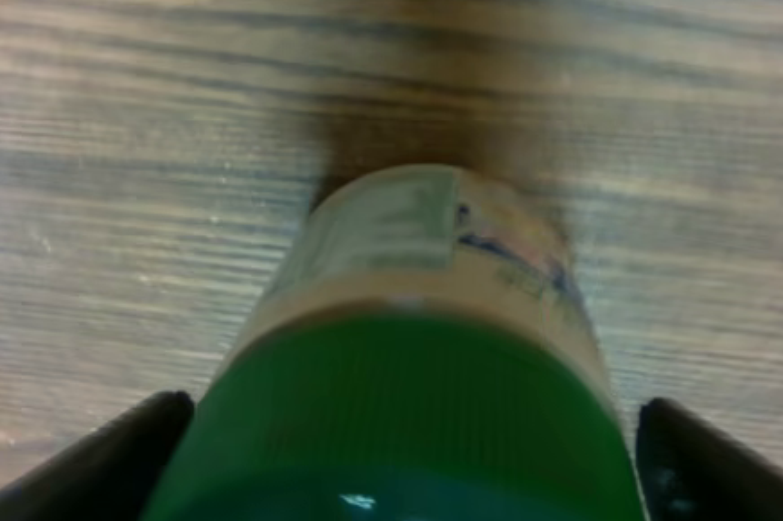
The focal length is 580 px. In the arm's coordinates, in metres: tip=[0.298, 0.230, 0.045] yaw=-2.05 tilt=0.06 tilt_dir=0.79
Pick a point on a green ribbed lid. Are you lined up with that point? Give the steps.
Green ribbed lid: pixel (394, 423)
Where the gripper would land: (432, 269)
Gap right in the picture ~ -0.001 m
Gap up in the picture ~ 0.023 m, ignoring height (the point only appears below the landing spot because of the viewpoint)
Picture right, in the arm's axes = (cos(yaw), sin(yaw)) = (cos(-2.05), sin(-2.05)) = (-0.461, -0.887)
Picture up, in the arm's axes = (-sin(yaw), cos(yaw)) = (0.887, -0.461)
Move = gap right * picture right + gap up * picture up = -0.001 * (-0.461, -0.887) + 0.023 * (0.887, -0.461) = (0.021, -0.010) m
New position = tip + move = (0.298, 0.230) + (0.021, -0.010) = (0.319, 0.220) m
Length of the move = sqrt(0.021**2 + (-0.010)**2) = 0.023 m
Lined up (within 0.02 m)? 0.023 >= 0.02, so no
